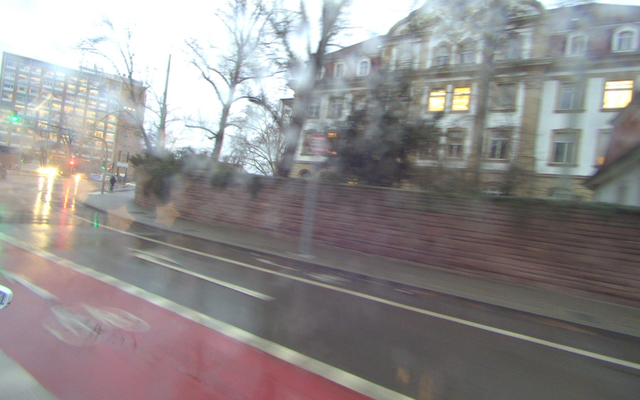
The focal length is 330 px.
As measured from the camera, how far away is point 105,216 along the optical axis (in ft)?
50.0

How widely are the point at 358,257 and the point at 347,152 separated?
445 cm

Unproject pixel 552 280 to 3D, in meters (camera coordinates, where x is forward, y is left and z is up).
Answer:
(8.92, -6.27, -1.87)

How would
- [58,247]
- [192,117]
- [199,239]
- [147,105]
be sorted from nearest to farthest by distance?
[58,247]
[199,239]
[147,105]
[192,117]

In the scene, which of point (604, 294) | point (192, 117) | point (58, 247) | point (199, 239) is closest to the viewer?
point (58, 247)

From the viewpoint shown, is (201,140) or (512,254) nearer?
(512,254)

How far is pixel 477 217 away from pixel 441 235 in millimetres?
1166

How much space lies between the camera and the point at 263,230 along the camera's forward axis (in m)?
13.9

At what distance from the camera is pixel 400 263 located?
10.8 meters

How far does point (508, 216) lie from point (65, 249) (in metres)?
11.2

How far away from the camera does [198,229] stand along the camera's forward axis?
13.7 m

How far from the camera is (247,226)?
46.9ft

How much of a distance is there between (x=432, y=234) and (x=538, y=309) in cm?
392

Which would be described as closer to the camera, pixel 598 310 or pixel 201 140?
pixel 598 310

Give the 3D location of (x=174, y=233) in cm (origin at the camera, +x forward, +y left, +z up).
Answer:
(1221, 546, -87)

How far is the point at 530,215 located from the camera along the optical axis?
9.19 metres

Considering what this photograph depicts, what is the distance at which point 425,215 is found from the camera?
1059 cm

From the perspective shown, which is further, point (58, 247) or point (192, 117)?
point (192, 117)

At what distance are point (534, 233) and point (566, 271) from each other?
1.18m

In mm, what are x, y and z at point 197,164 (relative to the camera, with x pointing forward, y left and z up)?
(16646, 6273, 2177)

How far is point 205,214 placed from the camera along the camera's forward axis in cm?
1579

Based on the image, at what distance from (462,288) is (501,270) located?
92.7 inches

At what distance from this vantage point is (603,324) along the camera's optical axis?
6353 millimetres
